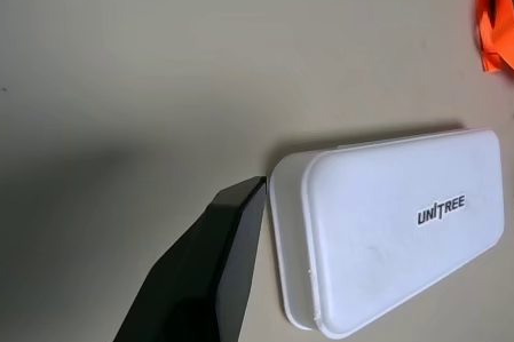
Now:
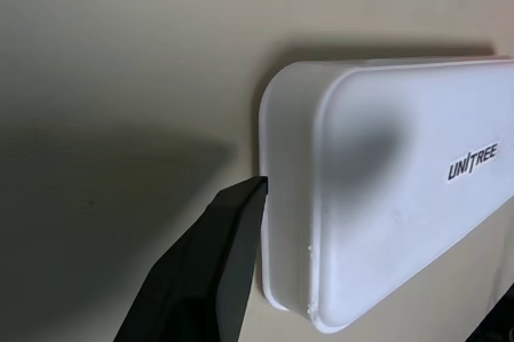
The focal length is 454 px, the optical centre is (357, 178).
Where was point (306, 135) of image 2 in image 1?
[298, 196]
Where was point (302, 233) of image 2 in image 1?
[304, 263]
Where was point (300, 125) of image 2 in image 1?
[294, 190]
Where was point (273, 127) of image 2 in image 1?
[278, 195]
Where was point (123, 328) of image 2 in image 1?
on the gripper
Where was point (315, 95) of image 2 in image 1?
[301, 170]
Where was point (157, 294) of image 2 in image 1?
on the gripper
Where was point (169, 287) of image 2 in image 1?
on the gripper
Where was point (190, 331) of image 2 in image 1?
on the gripper
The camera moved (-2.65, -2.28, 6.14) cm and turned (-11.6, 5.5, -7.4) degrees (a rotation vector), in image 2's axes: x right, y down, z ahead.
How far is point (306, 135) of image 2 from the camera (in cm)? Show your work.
Same point in image 1: (298, 196)
Lens distortion: small
Corrected for the turn = (298, 196) rotated by (11.6, -5.5, 7.4) degrees = (256, 92)
Parallax in x = 256 - 306 = -50 px
Pixels from centre = 256 - 357 = -101 px
Depth = (focal length · move right - pixels from centre · move ahead) / parallax = (454 · (-2.65) - (-101) · 6.14) / (-50) = (-1203.1 - (-620.14)) / (-50) = -582.96 / (-50) = 11.7 cm
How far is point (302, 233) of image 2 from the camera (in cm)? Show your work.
Same point in image 1: (304, 263)
Lens distortion: small
Corrected for the turn = (304, 263) rotated by (11.6, -5.5, 7.4) degrees = (256, 161)
Parallax in y = 161 - 233 = -72 px
Pixels from centre = 161 - 178 = -17 px
Depth = (focal length · move down - pixels from centre · move ahead) / parallax = (454 · (-2.28) - (-17) · 6.14) / (-72) = (-1035.12 - (-104.38)) / (-72) = -930.74 / (-72) = 12.9 cm
